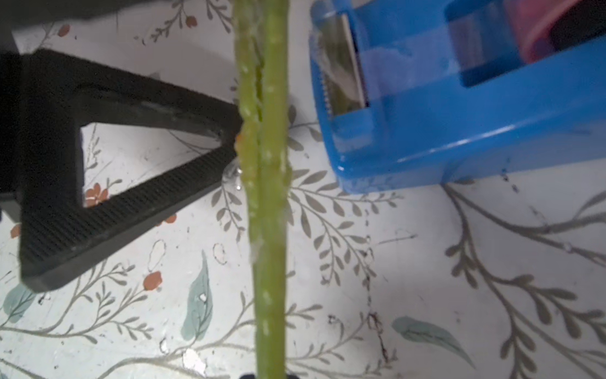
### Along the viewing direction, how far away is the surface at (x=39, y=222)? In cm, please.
8.1 centimeters

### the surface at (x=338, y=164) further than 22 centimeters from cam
no

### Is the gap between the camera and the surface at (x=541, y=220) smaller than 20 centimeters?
yes

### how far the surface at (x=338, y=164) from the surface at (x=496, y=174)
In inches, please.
2.1 inches

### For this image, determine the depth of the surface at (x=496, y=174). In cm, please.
12.3 centimeters

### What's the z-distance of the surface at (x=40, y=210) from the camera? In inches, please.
3.2 inches

